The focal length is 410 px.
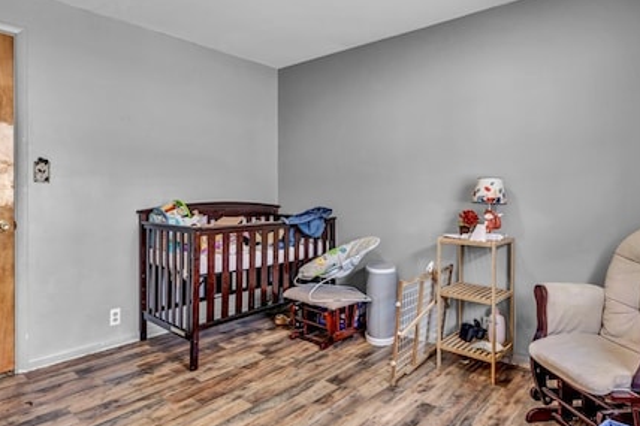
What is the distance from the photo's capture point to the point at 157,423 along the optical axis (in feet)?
6.89

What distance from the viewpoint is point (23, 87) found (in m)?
2.55

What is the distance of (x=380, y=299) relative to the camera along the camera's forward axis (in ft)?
10.4

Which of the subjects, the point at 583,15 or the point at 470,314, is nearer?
the point at 583,15

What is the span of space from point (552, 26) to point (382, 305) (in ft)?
7.25

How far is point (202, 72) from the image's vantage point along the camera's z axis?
3522 mm

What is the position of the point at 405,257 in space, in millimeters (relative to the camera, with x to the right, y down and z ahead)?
(687, 355, 3379)

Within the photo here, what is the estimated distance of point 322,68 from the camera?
386cm

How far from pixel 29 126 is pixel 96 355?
1598mm

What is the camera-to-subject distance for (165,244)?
2.91 m

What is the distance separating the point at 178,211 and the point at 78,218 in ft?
2.17

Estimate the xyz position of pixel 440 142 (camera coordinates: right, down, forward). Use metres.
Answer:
(0.91, -0.54, 3.14)

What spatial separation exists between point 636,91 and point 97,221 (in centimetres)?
350

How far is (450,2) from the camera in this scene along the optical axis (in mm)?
2721

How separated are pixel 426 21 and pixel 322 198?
1.74 m

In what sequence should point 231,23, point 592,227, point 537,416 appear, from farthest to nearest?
point 231,23 > point 592,227 > point 537,416

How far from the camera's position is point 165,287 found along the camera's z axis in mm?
2959

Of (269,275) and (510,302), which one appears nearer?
(510,302)

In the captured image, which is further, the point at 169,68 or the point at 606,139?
the point at 169,68

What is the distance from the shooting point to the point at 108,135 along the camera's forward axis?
116 inches

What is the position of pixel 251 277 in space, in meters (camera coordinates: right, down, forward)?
(-0.51, 0.47, 3.10)

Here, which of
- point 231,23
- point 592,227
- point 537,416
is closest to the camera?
point 537,416

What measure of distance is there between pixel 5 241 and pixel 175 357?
1.31 metres
